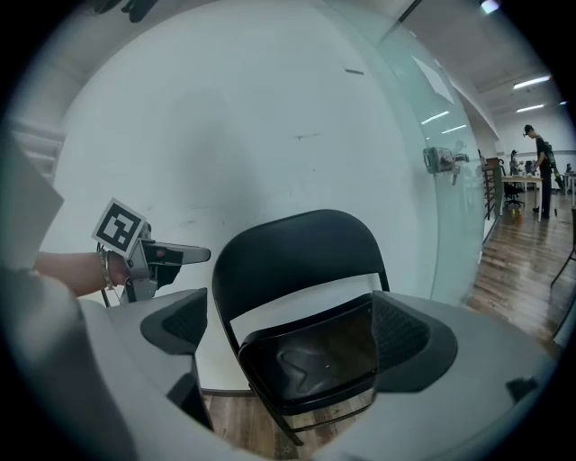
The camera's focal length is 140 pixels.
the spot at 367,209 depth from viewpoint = 37.5 cm
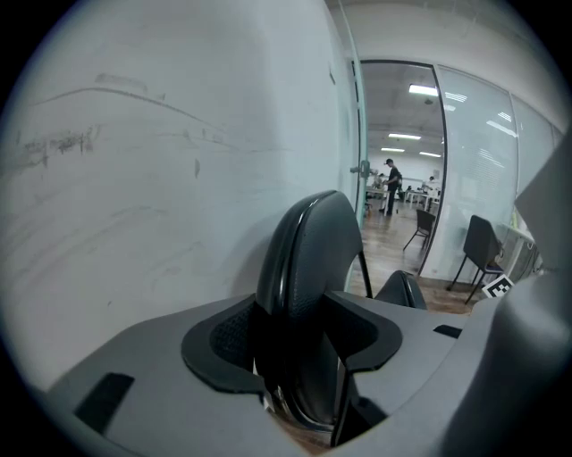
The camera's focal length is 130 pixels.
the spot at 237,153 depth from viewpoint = 12.4 cm
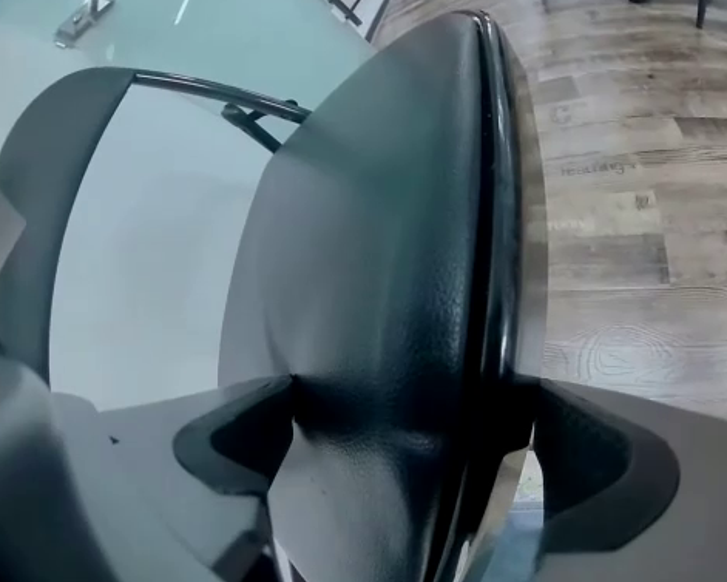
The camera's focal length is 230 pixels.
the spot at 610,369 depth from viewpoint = 27.1 cm
